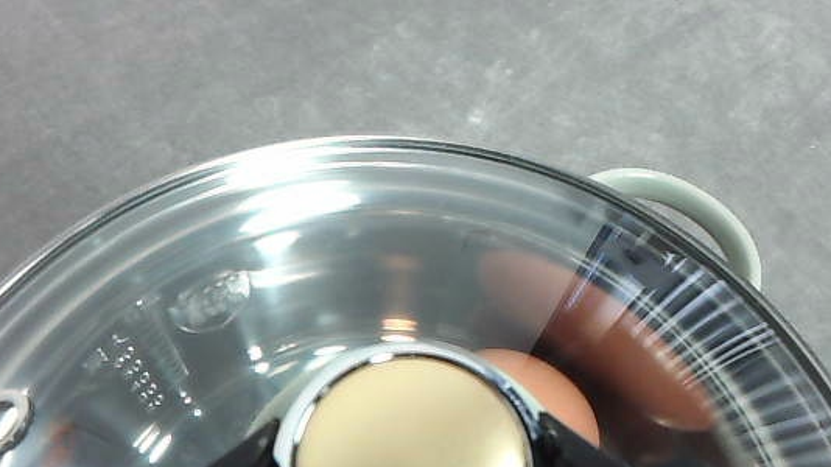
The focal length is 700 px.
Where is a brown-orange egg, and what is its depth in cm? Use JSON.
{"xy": [554, 389], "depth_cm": 23.2}
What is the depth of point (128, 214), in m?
0.212
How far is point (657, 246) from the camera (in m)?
0.210
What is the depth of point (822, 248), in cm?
37.8
